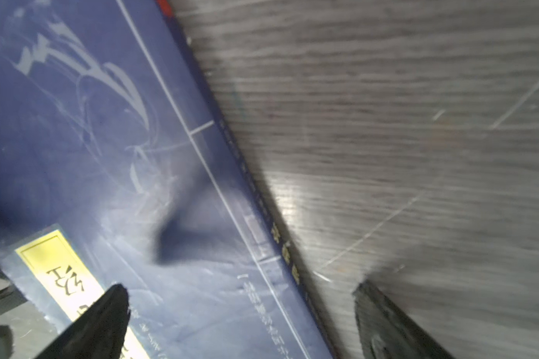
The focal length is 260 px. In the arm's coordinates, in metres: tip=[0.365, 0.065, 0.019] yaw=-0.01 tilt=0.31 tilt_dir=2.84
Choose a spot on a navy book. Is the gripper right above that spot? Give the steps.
Navy book: pixel (55, 110)
Going straight down, the gripper lands at: (265, 289)
Gap right in the picture ≈ -0.073 m
Gap up in the picture ≈ 0.060 m
Picture right, in the arm's axes = (cos(yaw), sin(yaw)) = (cos(-0.01), sin(-0.01)) = (1.000, -0.010)
Picture up, in the arm's axes = (-sin(yaw), cos(yaw)) = (0.010, 1.000)
Move = gap right × picture right + gap up × picture up = -0.073 × (1.000, -0.010) + 0.060 × (0.010, 1.000) = (-0.072, 0.061) m
Goal = tip + move = (0.365, 0.065) + (-0.072, 0.061) = (0.293, 0.126) m
Length of the move = √((-0.072)² + 0.061²) = 0.094 m
Lined up (within 0.02 m)? 0.094 ≥ 0.02, so no
